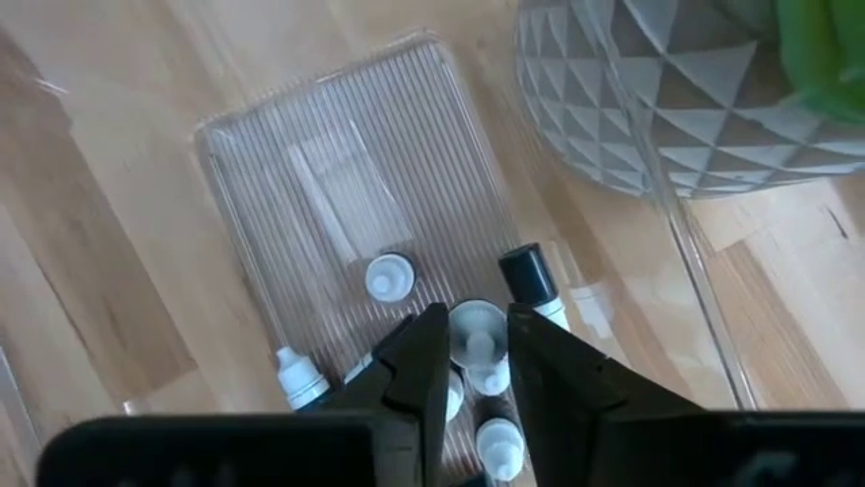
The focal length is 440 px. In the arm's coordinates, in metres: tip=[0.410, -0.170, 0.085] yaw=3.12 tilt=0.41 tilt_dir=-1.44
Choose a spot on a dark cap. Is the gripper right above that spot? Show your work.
Dark cap: at (525, 271)
Where the gripper would land: (476, 294)
Error right in the image ≈ 0.020 m
Error up in the image ≈ 0.011 m
Image right, in the arm's axes = (cos(yaw), sin(yaw)) = (cos(3.12), sin(3.12)) = (-1.000, 0.022)
Image up, in the arm's axes = (-sin(yaw), cos(yaw)) = (-0.022, -1.000)
Move = error right × image right + error up × image up = 0.020 × (-1.000, 0.022) + 0.011 × (-0.022, -1.000) = (-0.020, -0.011) m
New position = tip + move = (0.410, -0.170) + (-0.020, -0.011) = (0.390, -0.181) m
Length of the move = √((-0.020)² + (-0.011)²) = 0.023 m
Lined up (within 0.02 m)? 0.023 ≥ 0.02, so no
